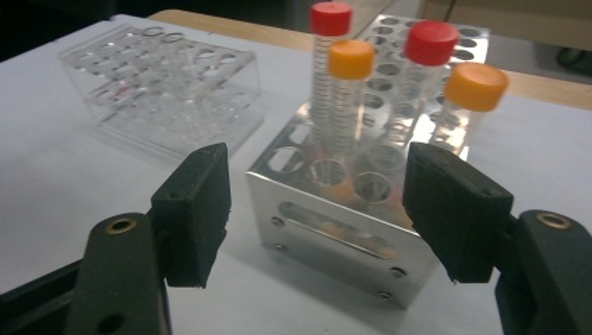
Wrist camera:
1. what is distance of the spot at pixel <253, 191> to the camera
Around 16.7 cm.
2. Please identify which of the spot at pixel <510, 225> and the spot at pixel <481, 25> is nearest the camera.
The spot at pixel <510, 225>.
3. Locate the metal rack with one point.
<328, 210>
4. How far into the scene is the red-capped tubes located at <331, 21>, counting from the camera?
Around 14.5 cm.
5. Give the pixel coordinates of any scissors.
No scissors in this image.
